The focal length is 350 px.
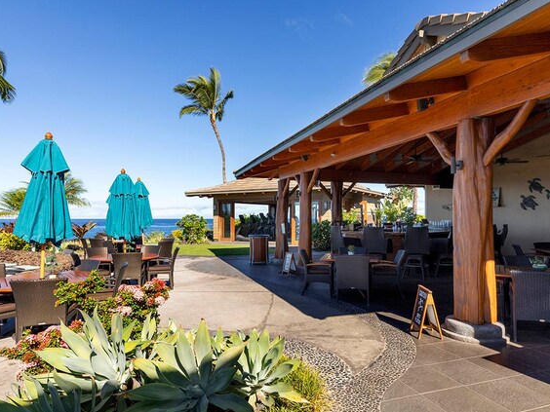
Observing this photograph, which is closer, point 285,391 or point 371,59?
point 285,391

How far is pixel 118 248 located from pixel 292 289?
232 inches

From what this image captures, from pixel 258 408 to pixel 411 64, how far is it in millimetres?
3329

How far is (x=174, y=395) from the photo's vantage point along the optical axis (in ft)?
6.33

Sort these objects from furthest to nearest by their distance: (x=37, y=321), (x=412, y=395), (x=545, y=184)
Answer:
(x=545, y=184) > (x=37, y=321) > (x=412, y=395)

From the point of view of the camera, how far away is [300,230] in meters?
9.39

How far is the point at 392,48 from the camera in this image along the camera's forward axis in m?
22.9

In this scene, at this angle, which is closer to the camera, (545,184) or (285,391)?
(285,391)

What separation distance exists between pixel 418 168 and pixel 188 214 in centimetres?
1218

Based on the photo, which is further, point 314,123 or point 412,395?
point 314,123

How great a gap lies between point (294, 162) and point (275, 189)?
7308mm

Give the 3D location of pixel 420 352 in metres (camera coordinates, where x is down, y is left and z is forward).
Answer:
(1.56, -1.56, 3.75)

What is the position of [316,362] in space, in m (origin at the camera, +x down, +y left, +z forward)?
(1.56, -0.41, 3.49)

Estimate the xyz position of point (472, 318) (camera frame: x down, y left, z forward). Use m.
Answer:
(1.30, -2.29, 4.06)

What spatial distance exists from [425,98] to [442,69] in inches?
34.0

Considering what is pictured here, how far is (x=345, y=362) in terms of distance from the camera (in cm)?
351

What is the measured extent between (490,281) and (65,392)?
4.22 m

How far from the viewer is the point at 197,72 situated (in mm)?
27095

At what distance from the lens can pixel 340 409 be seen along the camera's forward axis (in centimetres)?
261

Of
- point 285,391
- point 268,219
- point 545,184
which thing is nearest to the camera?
point 285,391

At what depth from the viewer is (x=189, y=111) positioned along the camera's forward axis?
2707cm

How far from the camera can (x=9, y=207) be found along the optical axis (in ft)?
52.8

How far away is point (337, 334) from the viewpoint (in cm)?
438
